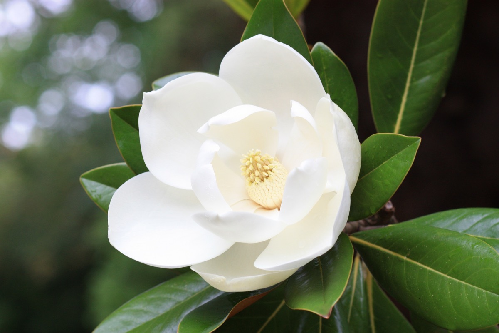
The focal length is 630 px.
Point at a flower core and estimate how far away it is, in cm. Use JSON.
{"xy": [264, 178], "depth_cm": 42.7}
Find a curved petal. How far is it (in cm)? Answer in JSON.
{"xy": [159, 225], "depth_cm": 41.2}
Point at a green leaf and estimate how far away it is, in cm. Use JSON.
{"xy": [381, 171], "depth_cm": 37.9}
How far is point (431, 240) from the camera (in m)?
0.387
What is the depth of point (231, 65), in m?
0.415
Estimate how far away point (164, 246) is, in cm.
39.9
